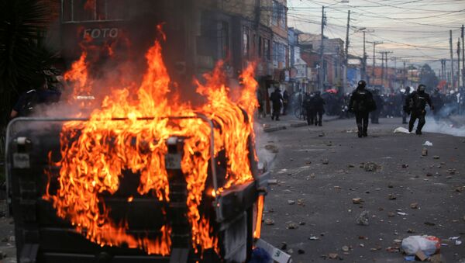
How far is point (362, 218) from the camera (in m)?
6.508
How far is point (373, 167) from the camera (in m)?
10.828
